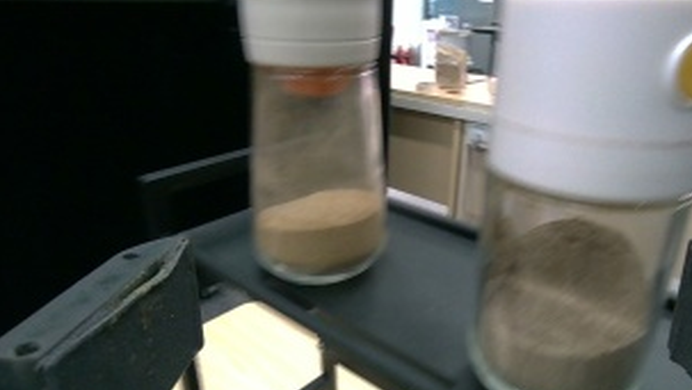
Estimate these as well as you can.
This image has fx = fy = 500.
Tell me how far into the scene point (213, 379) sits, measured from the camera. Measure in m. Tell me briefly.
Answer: Estimated at 0.57 m.
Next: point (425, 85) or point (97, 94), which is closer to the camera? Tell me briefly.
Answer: Point (97, 94), by the look of it.
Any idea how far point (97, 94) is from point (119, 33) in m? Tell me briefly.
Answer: Roughly 0.17 m.
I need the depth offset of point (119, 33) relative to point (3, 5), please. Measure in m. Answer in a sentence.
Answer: It's 0.18 m deeper.
